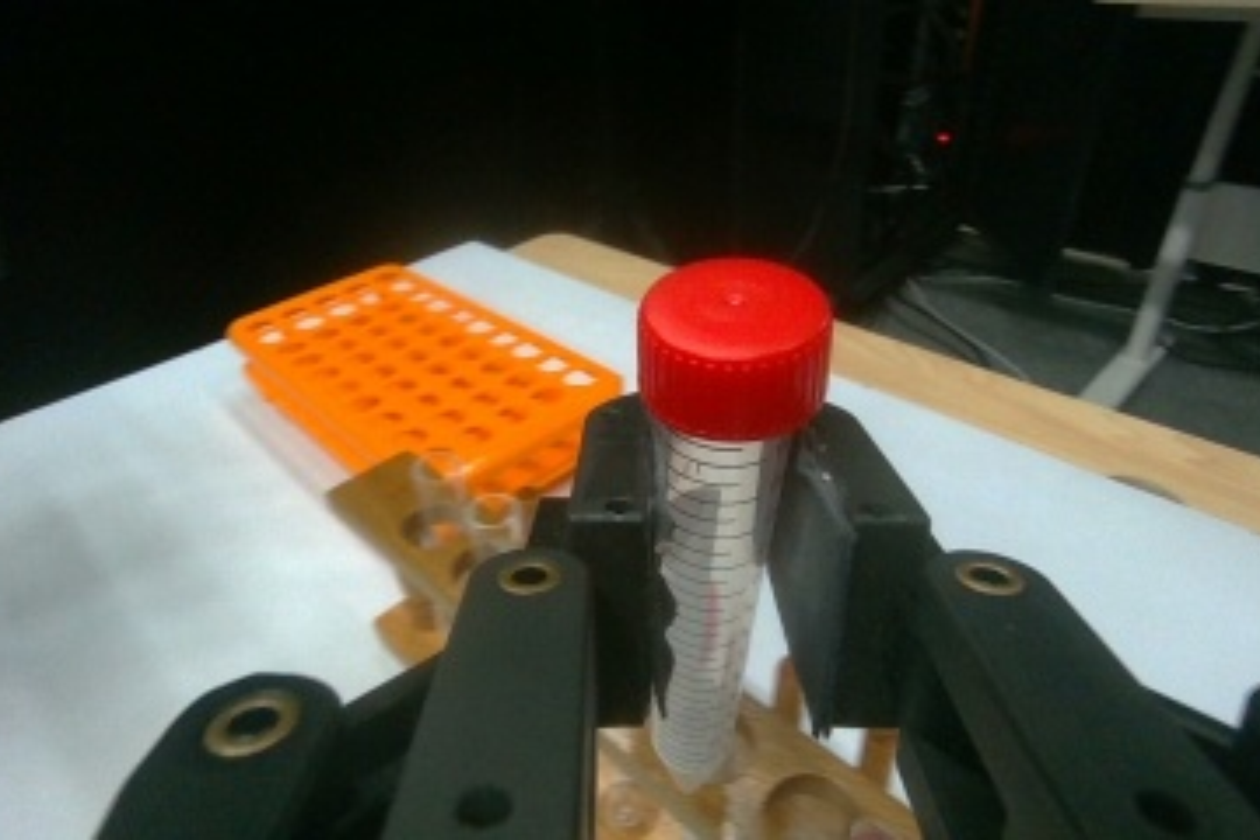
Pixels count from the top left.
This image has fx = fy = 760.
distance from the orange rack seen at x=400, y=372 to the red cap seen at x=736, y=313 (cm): 36.9
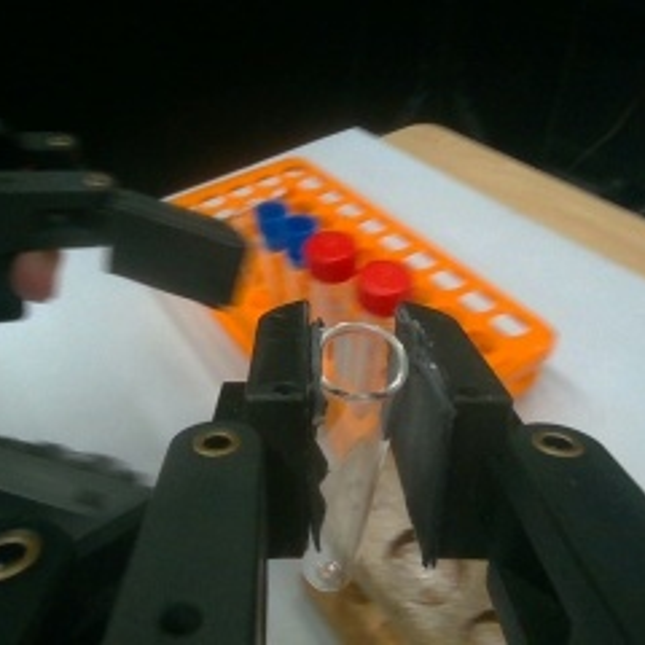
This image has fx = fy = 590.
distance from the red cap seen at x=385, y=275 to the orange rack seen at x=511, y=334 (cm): 11.4
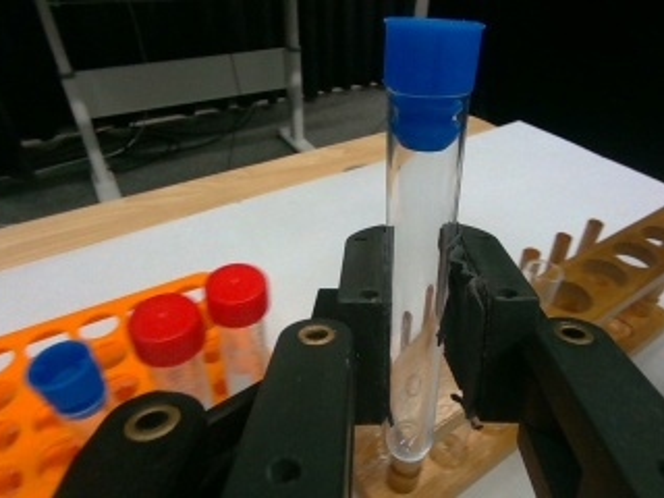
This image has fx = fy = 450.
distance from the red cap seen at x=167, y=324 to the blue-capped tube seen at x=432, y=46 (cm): 10.8
